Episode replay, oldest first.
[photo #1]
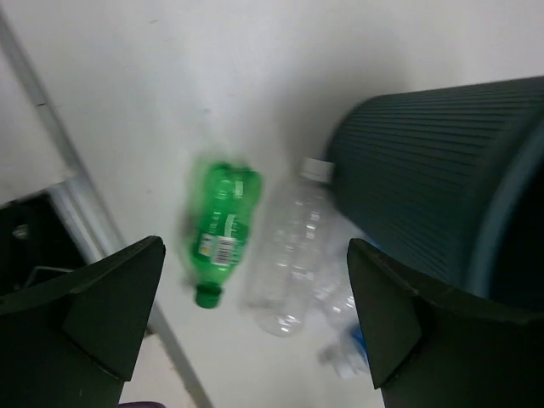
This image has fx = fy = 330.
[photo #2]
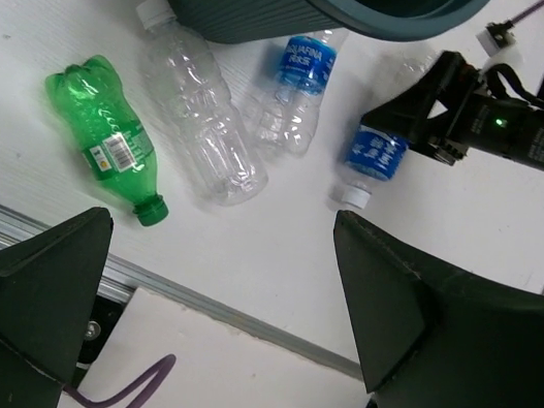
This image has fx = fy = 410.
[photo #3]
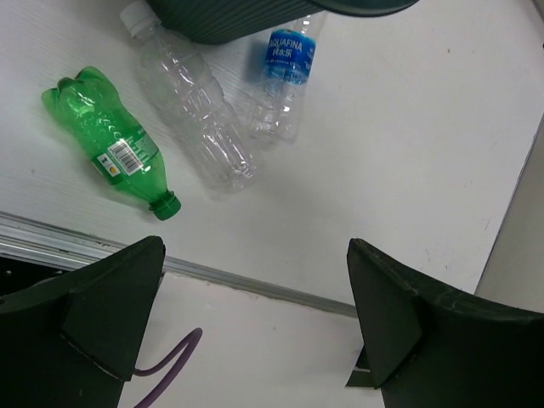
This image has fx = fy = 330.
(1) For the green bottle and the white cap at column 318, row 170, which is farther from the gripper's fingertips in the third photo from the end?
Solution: The white cap
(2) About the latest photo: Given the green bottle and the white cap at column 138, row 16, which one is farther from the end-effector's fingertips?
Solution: The white cap
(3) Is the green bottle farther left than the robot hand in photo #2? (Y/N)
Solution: Y
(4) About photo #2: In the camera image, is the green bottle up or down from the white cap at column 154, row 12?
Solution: Down
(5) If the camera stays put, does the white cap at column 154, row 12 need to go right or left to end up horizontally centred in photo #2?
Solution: Right
